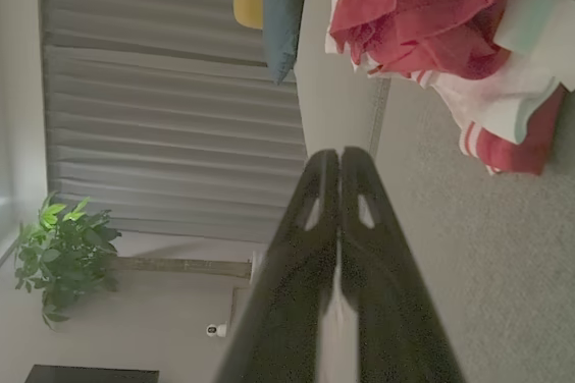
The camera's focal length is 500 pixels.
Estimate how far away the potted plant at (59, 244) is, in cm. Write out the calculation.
Actual span ~ 69.4 cm
Edges: (39, 212), (90, 293)
Span in pixels = sqrt((90 - 39)**2 + (293 - 212)**2) = 96 px
Depth = focal length * actual span / span in pixels = 500 * 69.4 / 96 = 361.5 cm
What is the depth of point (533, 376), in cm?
19.4
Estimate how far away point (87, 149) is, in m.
4.07
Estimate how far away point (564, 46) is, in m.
0.17
